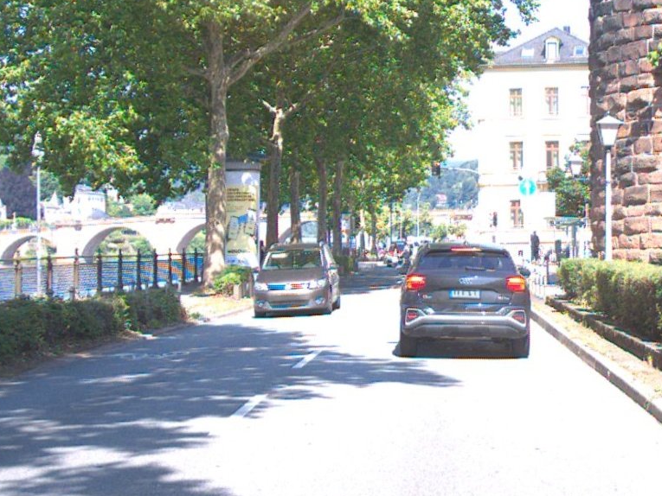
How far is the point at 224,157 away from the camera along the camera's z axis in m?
41.5

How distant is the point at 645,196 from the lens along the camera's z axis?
126 feet

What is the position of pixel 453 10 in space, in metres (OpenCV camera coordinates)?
(3.60, -6.71, 41.26)

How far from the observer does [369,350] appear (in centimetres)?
2025

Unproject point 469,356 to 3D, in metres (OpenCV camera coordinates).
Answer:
(1.87, 1.41, 18.91)

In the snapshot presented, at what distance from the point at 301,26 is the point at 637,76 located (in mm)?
10753

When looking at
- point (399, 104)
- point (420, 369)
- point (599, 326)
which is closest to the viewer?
point (420, 369)

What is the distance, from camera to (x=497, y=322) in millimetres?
18013

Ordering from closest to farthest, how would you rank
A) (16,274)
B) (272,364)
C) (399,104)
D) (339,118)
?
1. (272,364)
2. (16,274)
3. (399,104)
4. (339,118)

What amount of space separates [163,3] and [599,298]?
15388mm

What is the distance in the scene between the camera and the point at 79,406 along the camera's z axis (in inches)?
546

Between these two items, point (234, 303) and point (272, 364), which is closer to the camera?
point (272, 364)

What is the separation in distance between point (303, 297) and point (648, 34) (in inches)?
521

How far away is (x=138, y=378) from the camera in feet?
56.0

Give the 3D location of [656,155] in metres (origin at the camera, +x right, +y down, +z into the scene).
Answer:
(9.04, -2.47, 38.28)

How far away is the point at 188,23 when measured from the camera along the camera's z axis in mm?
38813

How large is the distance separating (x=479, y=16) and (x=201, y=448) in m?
33.1

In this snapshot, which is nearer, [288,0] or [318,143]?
[288,0]

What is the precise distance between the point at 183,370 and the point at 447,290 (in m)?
3.43

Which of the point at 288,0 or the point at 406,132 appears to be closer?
the point at 288,0

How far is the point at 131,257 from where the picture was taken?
4471 cm

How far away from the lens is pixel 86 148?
3799 centimetres

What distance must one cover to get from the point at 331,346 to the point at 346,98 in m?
41.3
